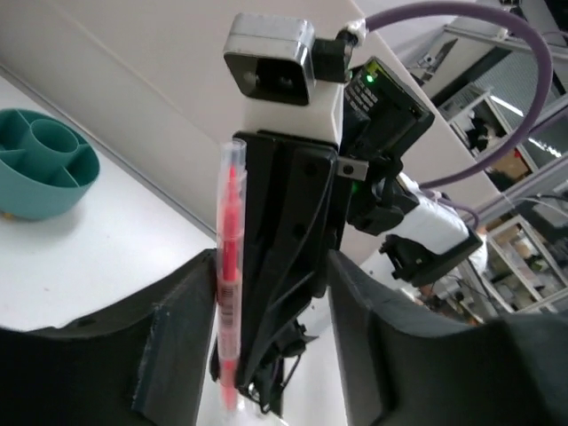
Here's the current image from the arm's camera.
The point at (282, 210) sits 18 cm from the camera.
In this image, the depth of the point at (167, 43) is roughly 68 cm.
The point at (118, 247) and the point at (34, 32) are 47 cm apart.
